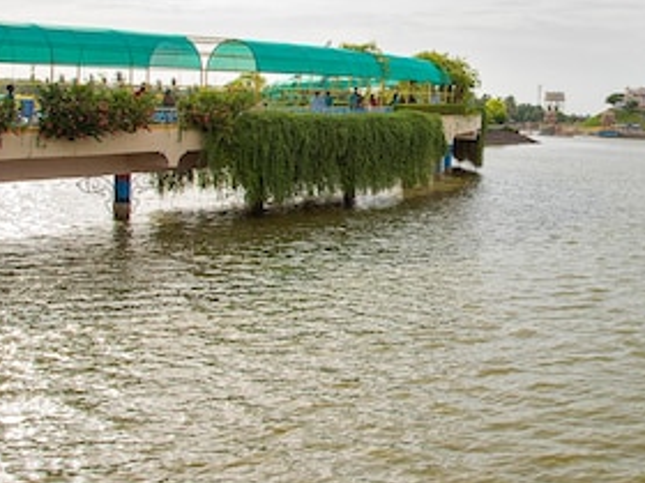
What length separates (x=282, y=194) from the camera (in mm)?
34276

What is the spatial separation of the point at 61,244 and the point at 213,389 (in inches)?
601

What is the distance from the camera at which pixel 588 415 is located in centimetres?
1308

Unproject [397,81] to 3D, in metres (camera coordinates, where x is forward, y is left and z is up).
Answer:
(51.21, -4.46, 9.55)

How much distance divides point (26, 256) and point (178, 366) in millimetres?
12024

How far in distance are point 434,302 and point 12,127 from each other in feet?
44.1

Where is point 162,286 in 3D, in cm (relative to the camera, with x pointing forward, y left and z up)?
(2244, 382, -105)

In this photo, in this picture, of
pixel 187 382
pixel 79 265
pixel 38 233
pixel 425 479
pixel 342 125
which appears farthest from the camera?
pixel 342 125

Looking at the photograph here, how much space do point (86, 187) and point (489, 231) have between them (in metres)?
17.6

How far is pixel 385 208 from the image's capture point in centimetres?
3981

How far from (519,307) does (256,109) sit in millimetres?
16405

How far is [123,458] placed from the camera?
467 inches

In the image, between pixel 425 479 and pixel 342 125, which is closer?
pixel 425 479

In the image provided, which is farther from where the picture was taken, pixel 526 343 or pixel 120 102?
pixel 120 102

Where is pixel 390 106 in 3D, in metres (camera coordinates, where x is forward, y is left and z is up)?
(47.11, -3.72, 7.37)

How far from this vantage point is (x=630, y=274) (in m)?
24.3

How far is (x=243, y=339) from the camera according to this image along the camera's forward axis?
1750 centimetres

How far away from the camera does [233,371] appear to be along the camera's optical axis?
15421mm

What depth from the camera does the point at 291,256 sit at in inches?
1051

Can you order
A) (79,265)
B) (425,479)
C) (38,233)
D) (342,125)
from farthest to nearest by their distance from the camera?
(342,125) > (38,233) > (79,265) > (425,479)

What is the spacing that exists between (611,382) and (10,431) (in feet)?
30.2

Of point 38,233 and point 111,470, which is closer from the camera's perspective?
point 111,470

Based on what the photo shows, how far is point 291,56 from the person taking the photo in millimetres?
38398
